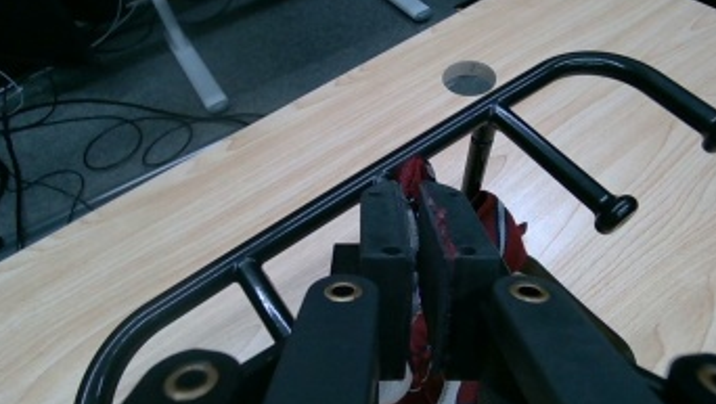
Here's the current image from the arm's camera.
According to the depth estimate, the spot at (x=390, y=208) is 0.096 m from the camera.
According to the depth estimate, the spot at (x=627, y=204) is 0.116 m from the camera.
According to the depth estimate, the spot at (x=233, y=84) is 1.444 m from the camera.
